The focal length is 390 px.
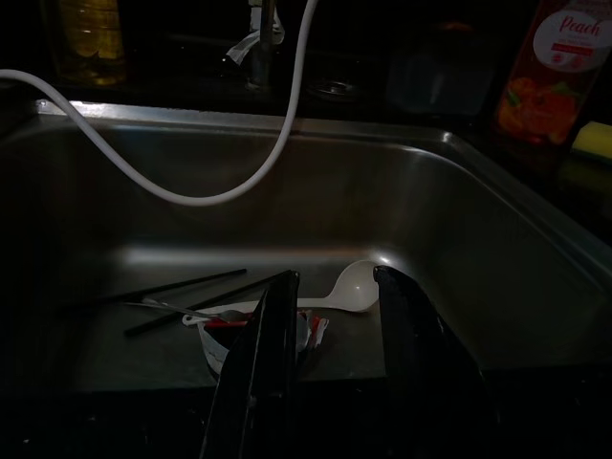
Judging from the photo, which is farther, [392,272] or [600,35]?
[600,35]

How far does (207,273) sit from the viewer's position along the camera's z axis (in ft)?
1.706

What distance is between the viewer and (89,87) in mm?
442

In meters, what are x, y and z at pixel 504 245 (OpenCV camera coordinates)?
(0.206, 0.022, 0.396)

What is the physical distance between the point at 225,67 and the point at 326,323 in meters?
0.363

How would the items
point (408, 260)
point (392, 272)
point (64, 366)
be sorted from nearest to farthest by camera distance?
1. point (392, 272)
2. point (64, 366)
3. point (408, 260)

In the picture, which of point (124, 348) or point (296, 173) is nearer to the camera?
point (124, 348)

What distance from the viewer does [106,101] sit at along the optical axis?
445mm

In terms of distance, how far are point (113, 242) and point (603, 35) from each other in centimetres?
60.2

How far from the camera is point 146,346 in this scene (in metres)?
0.424

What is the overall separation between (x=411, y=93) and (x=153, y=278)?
0.419m

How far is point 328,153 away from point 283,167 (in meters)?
0.060

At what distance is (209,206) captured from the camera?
50.7 cm

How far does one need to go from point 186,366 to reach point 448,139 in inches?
16.77

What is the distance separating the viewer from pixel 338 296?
500 mm

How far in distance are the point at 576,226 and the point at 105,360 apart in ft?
1.557

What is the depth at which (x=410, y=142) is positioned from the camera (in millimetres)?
504

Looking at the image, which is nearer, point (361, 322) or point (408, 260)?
point (361, 322)

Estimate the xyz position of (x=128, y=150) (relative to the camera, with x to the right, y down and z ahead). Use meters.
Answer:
(-0.205, -0.086, 0.451)

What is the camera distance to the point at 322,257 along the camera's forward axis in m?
0.561

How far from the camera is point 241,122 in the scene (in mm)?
471

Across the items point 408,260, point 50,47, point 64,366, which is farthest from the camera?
point 408,260

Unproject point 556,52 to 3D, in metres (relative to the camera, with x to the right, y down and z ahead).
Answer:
(0.273, -0.186, 0.415)
